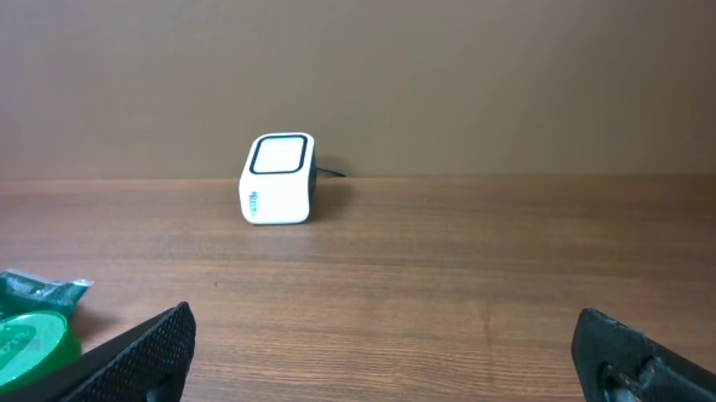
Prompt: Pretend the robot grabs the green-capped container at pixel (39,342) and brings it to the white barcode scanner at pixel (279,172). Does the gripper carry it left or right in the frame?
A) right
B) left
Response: A

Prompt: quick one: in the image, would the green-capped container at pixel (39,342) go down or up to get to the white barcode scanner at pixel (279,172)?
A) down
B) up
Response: B

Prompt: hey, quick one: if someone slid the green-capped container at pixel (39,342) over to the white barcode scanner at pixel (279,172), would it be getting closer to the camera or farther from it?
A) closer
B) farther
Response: B

